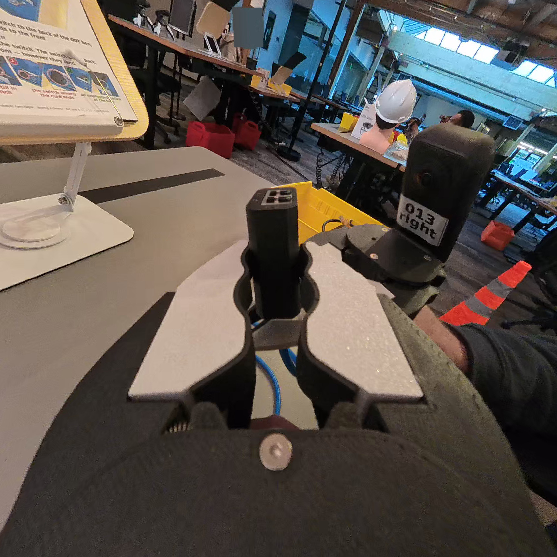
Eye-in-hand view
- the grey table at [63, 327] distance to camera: 30.4 centimeters.
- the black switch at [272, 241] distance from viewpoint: 10.9 centimeters.
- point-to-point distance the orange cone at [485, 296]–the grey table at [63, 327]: 151.1 centimeters.
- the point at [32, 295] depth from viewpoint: 31.9 centimeters.
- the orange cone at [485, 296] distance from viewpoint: 122.8 centimeters.
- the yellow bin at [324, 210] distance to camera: 66.1 centimeters.
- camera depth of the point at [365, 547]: 4.1 centimeters.
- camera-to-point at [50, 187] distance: 47.6 centimeters.
